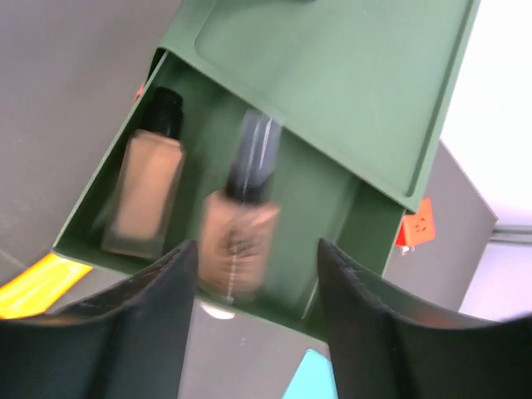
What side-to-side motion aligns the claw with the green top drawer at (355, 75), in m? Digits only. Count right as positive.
0.060
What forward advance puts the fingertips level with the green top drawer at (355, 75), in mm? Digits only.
109
